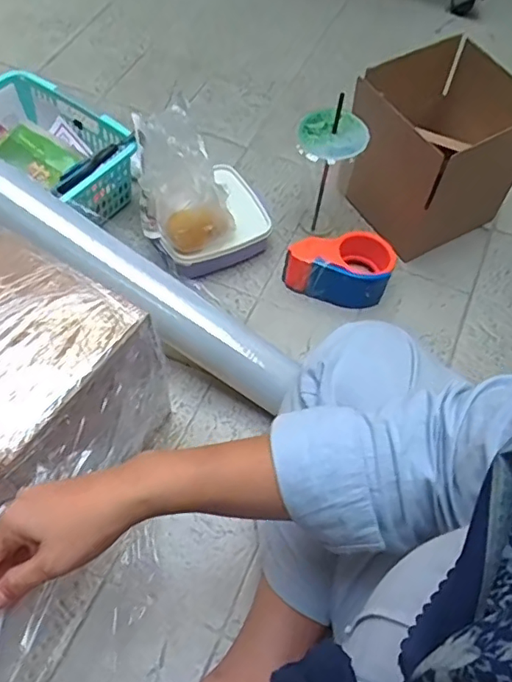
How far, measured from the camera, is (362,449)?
1.170 feet

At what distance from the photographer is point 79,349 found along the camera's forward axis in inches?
18.37

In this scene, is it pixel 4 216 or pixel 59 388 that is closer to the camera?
pixel 59 388

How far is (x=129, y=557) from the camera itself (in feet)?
1.869

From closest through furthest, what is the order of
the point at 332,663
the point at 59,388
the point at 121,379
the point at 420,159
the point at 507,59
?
the point at 332,663, the point at 59,388, the point at 121,379, the point at 420,159, the point at 507,59

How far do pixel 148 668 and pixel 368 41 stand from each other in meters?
1.164

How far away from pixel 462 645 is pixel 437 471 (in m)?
0.171

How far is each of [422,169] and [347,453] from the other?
492 millimetres

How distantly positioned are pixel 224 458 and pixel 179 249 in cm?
42.4

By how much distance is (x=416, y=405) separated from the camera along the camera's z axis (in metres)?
0.376

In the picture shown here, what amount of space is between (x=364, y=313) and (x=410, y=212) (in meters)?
0.170

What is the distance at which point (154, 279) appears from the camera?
2.101 feet

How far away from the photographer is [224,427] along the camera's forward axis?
66.5 cm

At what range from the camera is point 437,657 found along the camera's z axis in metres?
0.185

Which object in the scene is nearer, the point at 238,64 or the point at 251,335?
the point at 251,335

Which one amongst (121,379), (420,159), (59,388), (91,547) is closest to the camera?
(91,547)

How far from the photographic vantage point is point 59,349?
1.529 feet

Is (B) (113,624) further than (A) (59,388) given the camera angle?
Yes

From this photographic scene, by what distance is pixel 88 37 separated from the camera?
1084 millimetres

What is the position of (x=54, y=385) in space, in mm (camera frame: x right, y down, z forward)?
(-160, 36, 448)

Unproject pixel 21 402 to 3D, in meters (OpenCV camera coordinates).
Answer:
(-0.184, 0.048, 0.439)

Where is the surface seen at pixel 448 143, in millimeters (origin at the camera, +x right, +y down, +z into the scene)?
(255, -260, 767)

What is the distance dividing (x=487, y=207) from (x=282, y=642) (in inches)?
24.97
